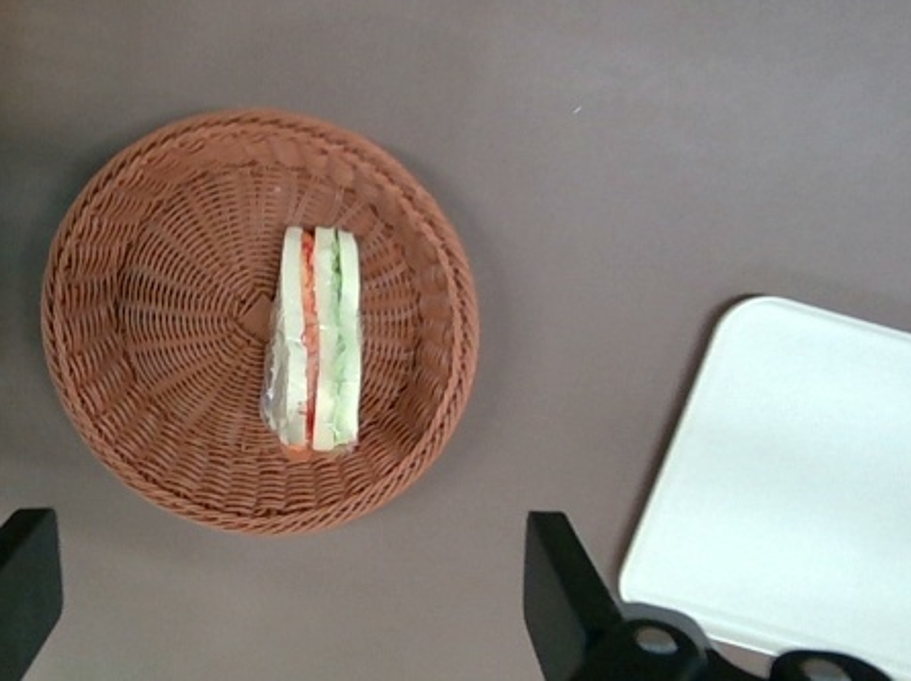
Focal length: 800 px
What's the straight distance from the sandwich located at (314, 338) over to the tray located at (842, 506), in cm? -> 41.5 cm
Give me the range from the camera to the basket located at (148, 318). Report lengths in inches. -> 22.5 in
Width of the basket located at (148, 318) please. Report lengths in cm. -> 29.2 cm
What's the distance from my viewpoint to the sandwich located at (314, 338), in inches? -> 19.2 in
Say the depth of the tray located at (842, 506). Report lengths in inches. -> 22.8 in
